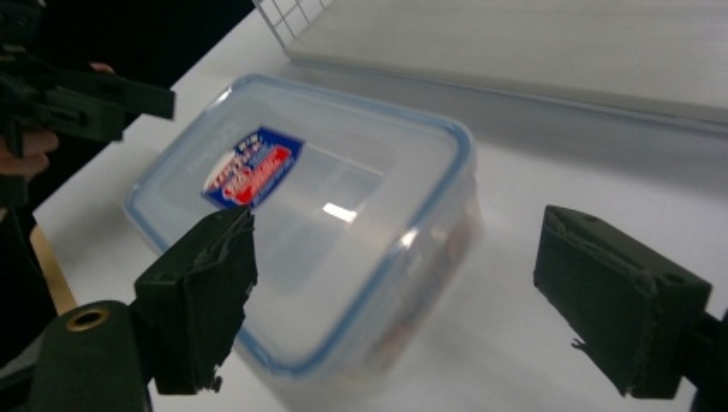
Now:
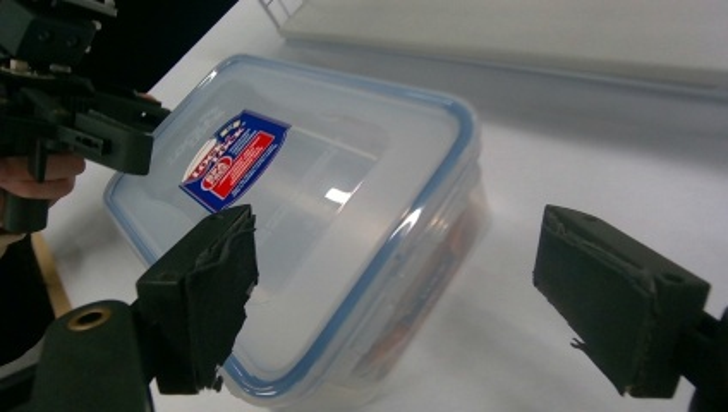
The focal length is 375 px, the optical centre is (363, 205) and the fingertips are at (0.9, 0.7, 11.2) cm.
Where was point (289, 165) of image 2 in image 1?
[304, 178]
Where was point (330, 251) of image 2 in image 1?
[343, 255]
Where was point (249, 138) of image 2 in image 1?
[268, 152]
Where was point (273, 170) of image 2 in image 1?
[291, 182]
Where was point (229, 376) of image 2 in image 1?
[255, 359]
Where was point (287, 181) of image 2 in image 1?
[303, 192]
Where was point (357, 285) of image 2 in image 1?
[369, 283]
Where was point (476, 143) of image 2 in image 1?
[473, 161]
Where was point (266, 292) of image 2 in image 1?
[286, 290]
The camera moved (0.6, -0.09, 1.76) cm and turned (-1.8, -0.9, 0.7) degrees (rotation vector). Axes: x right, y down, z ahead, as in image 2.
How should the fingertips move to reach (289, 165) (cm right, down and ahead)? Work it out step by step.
Same point in image 1: (304, 178)
Lens distortion: small
With the camera's turn undone = (304, 178) rotated by (1.8, 0.9, -0.7) degrees = (309, 167)
Parallax in x = 309 - 289 = 20 px
Pixels from centre = 309 - 363 = -54 px
Depth = (focal length · move right - pixels from centre · move ahead) / parallax = (375 · 0.6 - (-54) · 1.76) / 20 = (225 - (-95.04)) / 20 = 320.04 / 20 = 16.0 cm
Right of the camera = (x - centre x) · depth / focal length = (289 - 363) · 16.0 / 375 = -3.2 cm
Down from the camera = (y - centre y) · depth / focal length = (165 - 205) · 16.0 / 375 = -1.7 cm
From the fingertips = (right, down, depth) - fingertips = (-3.2, -1.7, 16.0) - (0.9, 0.7, 11.2) = (-4.1, -2.4, 4.8) cm
Between the fingers? no
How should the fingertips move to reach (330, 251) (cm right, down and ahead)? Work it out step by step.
Same point in image 1: (343, 255)
Lens distortion: small
With the camera's turn undone = (343, 255) rotated by (1.8, 0.9, -0.7) degrees = (350, 243)
Parallax in x = 350 - 330 = 20 px
Pixels from centre = 350 - 363 = -13 px
Depth = (focal length · move right - pixels from centre · move ahead) / parallax = (375 · 0.6 - (-13) · 1.76) / 20 = (225 - (-22.88)) / 20 = 247.88 / 20 = 12.4 cm
Right of the camera = (x - centre x) · depth / focal length = (330 - 363) · 12.4 / 375 = -1.1 cm
Down from the camera = (y - centre y) · depth / focal length = (251 - 205) · 12.4 / 375 = 1.5 cm
From the fingertips = (right, down, depth) - fingertips = (-1.1, 1.5, 12.4) - (0.9, 0.7, 11.2) = (-2.0, 0.8, 1.2) cm
Between the fingers? maybe
